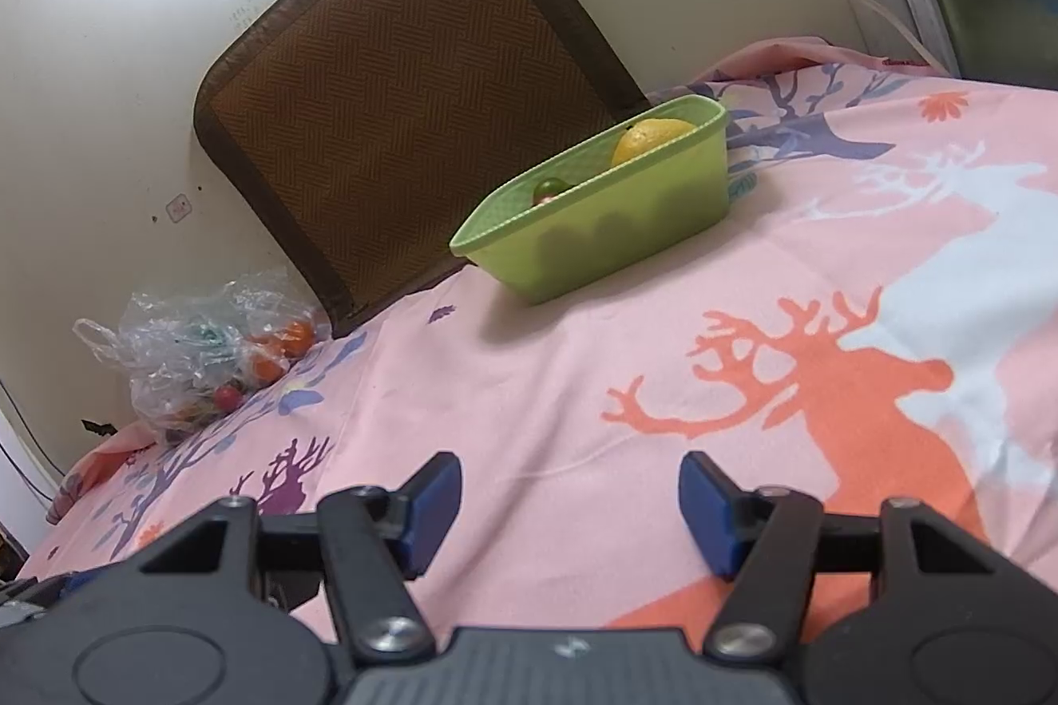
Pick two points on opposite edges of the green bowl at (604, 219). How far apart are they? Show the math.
Real span ≈ 14.8 cm
Edges: (478, 267), (726, 145)
Span in the image = √((726 − 478)² + (267 − 145)²) = 276 px
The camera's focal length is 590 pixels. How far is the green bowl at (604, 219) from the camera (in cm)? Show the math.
Distance = focal length × real span / span in the image = 590 × 14.8 / 276 = 31.6 cm
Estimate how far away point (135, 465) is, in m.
0.572
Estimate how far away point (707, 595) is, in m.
0.133
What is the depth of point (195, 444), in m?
0.483
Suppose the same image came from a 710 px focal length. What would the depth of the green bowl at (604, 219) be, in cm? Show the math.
Distance = focal length × real span / span in the image = 710 × 14.8 / 276 = 38.1 cm
